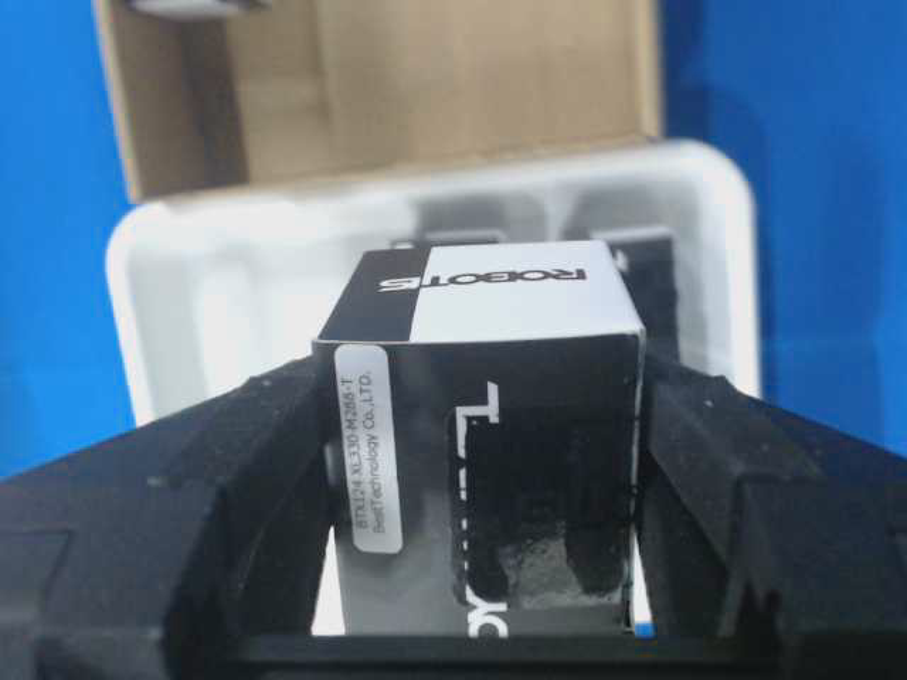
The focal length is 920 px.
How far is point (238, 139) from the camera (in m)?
0.442
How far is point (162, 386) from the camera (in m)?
0.453
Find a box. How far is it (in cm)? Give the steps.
Position in the image: (479, 364)
Edges: (328, 442), (637, 436)
Size in the image = √((637 − 328)² + (442 − 436)²) = 309 px
Actual size ≈ 4.4 cm
Distance from the camera = focal length × actual size / size in the image = 920 × 4.4 / 309 = 13.1 cm
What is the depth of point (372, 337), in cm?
12.5
